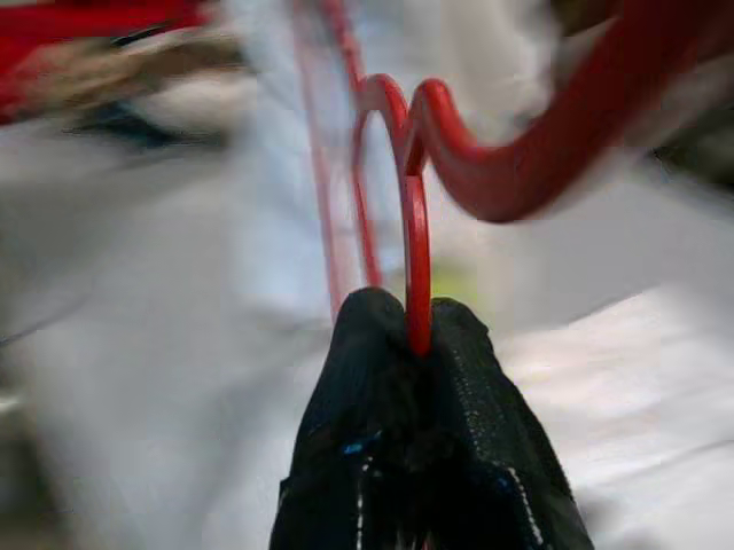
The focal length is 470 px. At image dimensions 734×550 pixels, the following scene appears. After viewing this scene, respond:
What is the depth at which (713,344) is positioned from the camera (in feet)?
1.175

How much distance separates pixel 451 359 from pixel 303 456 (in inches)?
0.99

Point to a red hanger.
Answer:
(505, 173)

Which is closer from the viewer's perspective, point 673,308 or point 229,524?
point 229,524

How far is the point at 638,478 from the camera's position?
0.836 ft

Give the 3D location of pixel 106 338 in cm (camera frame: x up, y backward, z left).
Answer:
(-4.6, -33.2, 18.5)

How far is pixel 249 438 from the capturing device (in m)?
0.287

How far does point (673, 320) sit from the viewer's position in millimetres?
379

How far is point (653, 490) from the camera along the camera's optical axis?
0.251m

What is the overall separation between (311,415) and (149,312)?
1.065ft

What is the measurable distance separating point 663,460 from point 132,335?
1.148 feet

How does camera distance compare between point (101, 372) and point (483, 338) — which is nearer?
point (483, 338)

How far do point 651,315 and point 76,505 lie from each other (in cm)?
42.3

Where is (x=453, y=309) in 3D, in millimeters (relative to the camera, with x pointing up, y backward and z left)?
(-6, -83, -16)

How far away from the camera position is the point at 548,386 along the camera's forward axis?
0.287 meters

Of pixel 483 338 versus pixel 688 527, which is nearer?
pixel 483 338

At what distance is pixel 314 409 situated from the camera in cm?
6.7

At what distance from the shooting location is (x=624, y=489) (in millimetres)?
251
